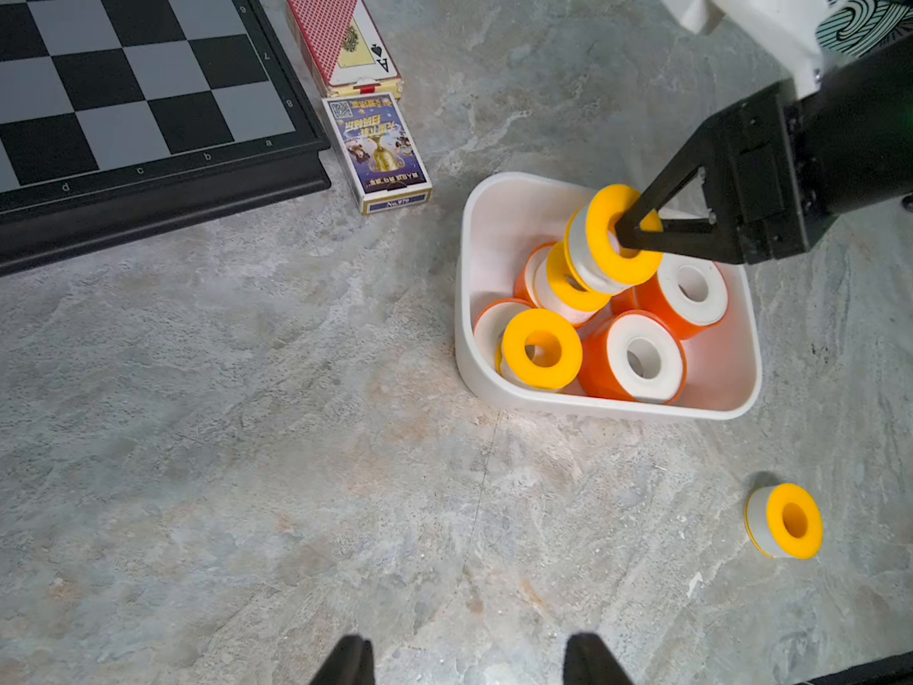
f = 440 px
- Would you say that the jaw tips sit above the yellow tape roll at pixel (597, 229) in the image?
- No.
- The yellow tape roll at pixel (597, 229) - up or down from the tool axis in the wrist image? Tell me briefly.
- Up, as the camera sees it.
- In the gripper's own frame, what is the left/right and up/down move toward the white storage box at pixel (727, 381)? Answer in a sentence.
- It's 215 millimeters right and 64 millimeters down in the gripper's frame.
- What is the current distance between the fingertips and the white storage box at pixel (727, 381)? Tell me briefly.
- Roughly 353 millimeters.
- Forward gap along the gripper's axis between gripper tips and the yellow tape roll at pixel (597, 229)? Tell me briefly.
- 237 millimeters or so.
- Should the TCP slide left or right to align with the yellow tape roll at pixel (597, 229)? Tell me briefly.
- Right, I think.
